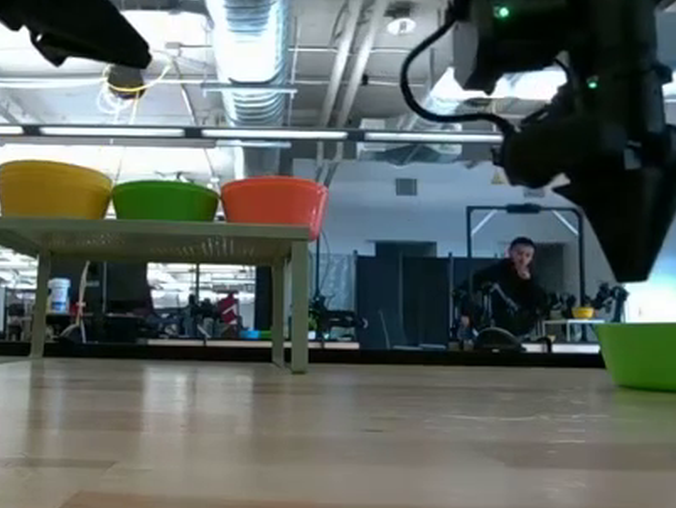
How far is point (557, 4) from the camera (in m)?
0.367
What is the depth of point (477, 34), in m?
0.371
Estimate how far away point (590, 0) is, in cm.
37.5
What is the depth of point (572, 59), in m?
0.389
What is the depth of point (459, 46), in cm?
40.6
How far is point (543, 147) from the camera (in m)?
0.337
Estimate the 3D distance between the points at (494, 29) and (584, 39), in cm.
6.6
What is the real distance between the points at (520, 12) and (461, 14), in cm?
4.7
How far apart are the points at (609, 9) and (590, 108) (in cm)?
6.5
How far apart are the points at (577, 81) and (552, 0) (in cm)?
5.7
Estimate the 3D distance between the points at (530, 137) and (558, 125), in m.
0.018
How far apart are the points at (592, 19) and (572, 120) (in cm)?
10.8
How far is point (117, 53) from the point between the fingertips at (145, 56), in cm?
2.3
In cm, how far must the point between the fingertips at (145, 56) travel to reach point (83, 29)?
4.3
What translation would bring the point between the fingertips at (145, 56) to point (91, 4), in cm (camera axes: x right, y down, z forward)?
-2.8, -2.1, -2.7
